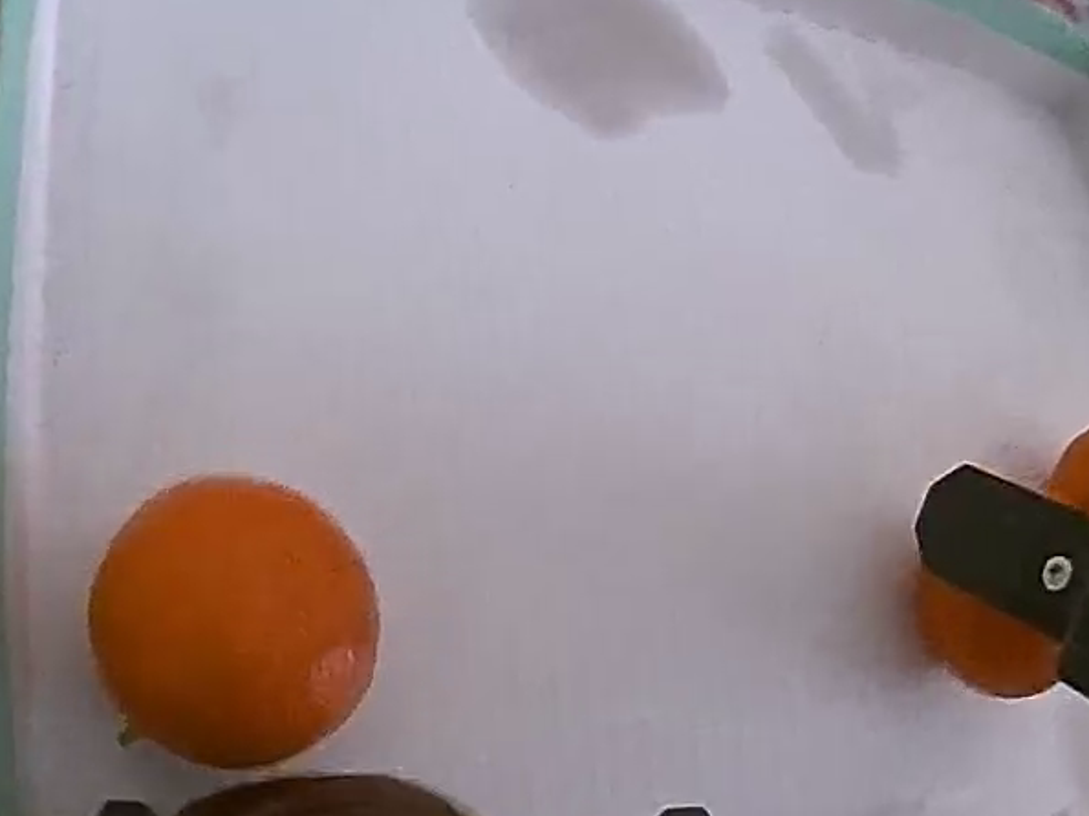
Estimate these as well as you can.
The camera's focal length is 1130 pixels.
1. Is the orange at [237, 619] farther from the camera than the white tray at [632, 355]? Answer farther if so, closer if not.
closer
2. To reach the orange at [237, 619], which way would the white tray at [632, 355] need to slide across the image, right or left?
left
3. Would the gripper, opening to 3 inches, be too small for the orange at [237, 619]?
nope
